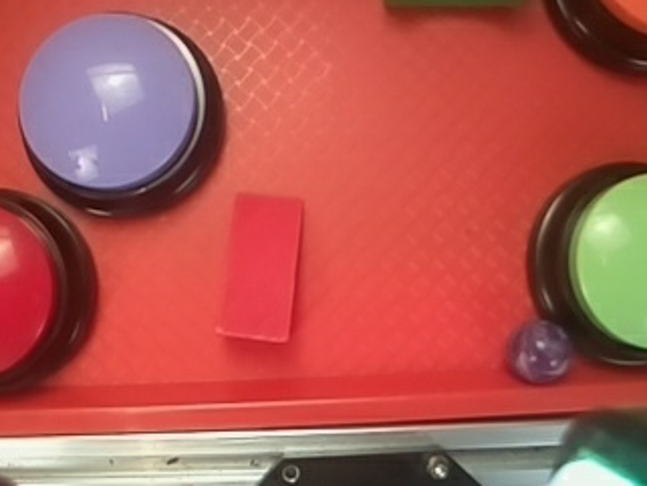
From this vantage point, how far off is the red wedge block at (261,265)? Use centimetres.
Estimated at 27.4 cm.
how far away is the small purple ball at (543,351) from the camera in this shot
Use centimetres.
27.4 cm or so.
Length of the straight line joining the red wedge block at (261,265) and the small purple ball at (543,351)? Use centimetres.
Roughly 12.2 cm.
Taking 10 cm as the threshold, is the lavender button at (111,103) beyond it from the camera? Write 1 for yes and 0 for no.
1
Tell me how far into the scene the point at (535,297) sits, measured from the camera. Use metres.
The point at (535,297) sits about 0.289 m away.
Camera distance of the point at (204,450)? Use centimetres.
Depth: 27.2 cm.
